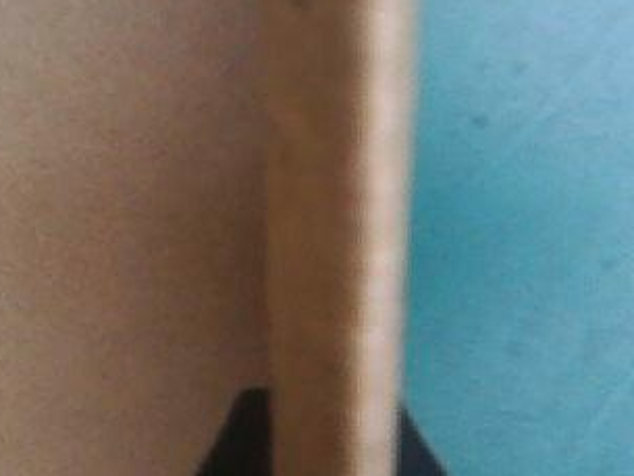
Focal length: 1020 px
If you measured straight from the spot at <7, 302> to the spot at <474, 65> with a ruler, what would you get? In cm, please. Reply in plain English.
The straight-line distance between the spot at <7, 302> and the spot at <474, 65> is 8.0 centimeters.
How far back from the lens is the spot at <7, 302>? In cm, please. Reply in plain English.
The camera sees the spot at <7, 302> at a depth of 15.5 centimeters.
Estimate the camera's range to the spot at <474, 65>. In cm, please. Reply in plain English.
The camera is separated from the spot at <474, 65> by 15.7 centimeters.
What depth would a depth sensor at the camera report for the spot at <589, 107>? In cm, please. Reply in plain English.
From the viewpoint of this photo, the spot at <589, 107> is 15.9 centimeters away.
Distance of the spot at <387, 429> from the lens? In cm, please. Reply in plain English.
In camera coordinates, the spot at <387, 429> has a depth of 10.7 centimeters.
